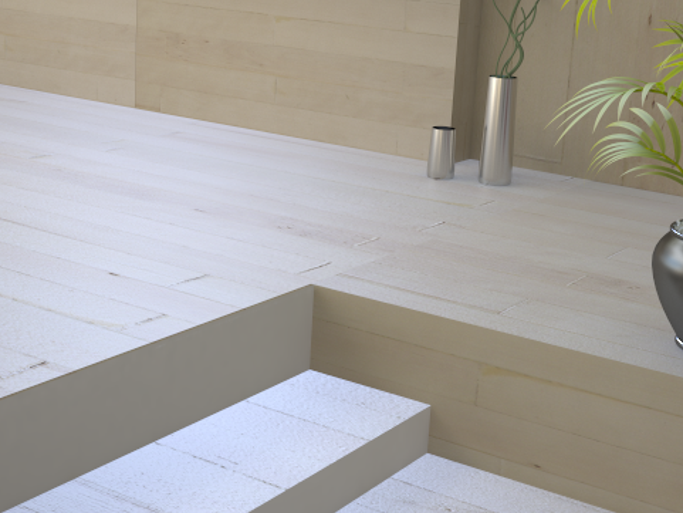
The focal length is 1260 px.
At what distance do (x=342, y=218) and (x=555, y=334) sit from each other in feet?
2.78

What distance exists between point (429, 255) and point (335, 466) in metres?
0.71

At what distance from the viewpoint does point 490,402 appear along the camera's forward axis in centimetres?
222

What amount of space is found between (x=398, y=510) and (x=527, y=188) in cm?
144

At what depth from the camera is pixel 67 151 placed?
137 inches

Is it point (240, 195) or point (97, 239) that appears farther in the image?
point (240, 195)

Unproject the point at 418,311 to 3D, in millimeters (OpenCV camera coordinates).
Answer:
(139, 99, 2273)

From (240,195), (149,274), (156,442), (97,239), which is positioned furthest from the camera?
(240,195)

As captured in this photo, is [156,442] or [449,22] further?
[449,22]

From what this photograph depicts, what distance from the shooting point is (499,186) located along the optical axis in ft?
10.9

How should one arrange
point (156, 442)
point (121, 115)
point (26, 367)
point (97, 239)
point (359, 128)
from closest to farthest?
point (26, 367)
point (156, 442)
point (97, 239)
point (359, 128)
point (121, 115)

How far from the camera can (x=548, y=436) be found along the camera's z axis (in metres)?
2.17

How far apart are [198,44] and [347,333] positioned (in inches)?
74.6

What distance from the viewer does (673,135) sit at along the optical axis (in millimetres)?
2174

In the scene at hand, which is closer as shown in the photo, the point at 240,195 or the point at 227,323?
the point at 227,323

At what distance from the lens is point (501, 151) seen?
3318 millimetres

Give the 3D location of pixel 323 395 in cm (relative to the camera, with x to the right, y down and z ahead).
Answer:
(-3, 25, 232)

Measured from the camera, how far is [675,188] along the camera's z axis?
132 inches

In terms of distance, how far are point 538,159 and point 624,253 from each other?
0.87m

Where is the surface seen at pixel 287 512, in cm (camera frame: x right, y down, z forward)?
(-8, 39, 196)

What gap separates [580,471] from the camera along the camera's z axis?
7.06 ft

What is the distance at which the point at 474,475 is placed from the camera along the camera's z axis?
2242 millimetres

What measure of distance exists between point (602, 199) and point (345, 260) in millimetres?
978
